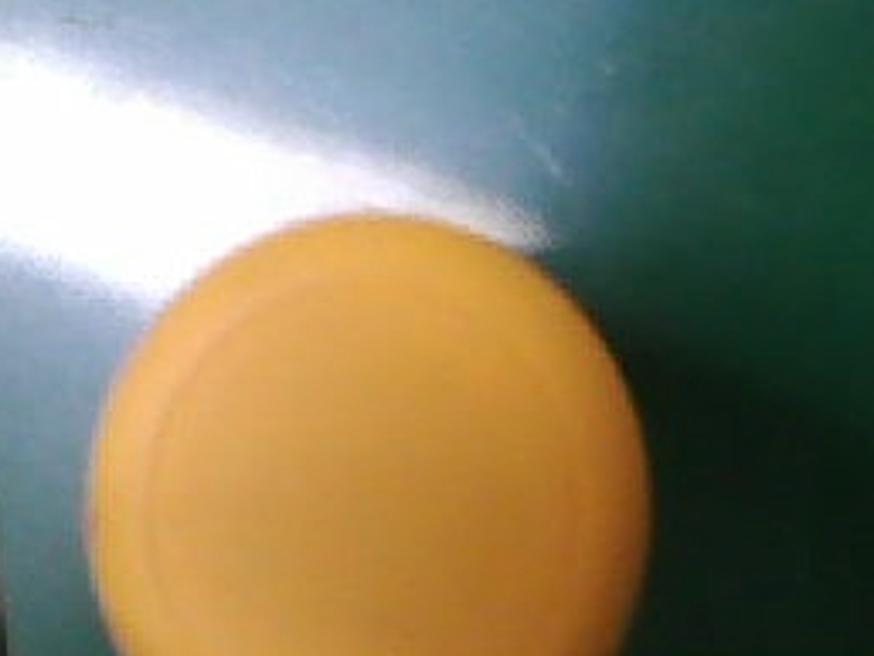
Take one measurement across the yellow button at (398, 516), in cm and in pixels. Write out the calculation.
Actual span ≈ 4.1 cm
Endpoints: (90, 516), (647, 516)
Apparent span = 647 − 90 = 557 px
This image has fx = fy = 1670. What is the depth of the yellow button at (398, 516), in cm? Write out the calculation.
Distance = focal length × actual span ÷ apparent span = 1670 × 4.1 ÷ 557 = 12.3 cm
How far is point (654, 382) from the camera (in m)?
0.186
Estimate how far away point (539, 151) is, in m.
0.190
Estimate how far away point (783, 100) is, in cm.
19.0
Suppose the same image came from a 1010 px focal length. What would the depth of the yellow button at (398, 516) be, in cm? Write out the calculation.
Distance = focal length × actual span ÷ apparent span = 1010 × 4.1 ÷ 557 = 7.4 cm
